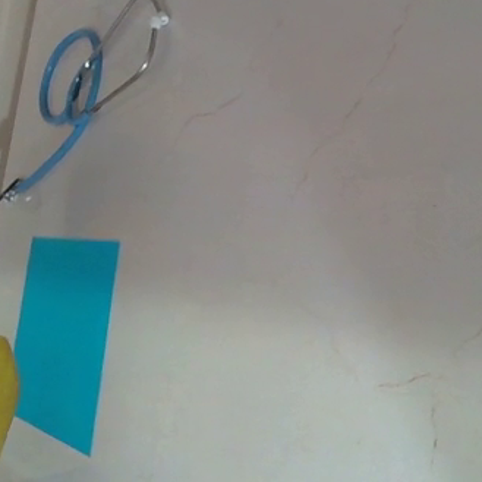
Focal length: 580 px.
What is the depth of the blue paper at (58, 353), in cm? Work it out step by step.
Physical size ≈ 19.6 cm
Edge pixels: (48, 434), (74, 241)
Apparent size = √((74 − 48)² + (434 − 241)²) = 195 px
Depth = focal length × physical size / apparent size = 580 × 19.6 / 195 = 58.3 cm
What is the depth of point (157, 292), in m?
0.503
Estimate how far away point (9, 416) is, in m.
0.096
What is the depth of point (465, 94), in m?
0.342
